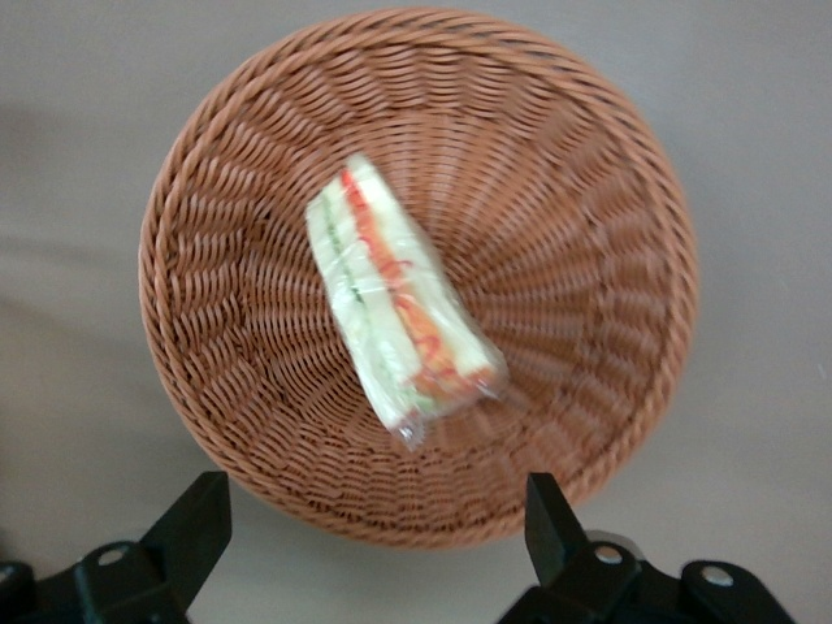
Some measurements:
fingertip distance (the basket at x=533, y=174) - 19.3 cm
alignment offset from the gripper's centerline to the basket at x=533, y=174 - 7.7 cm to the right, 11.2 cm up
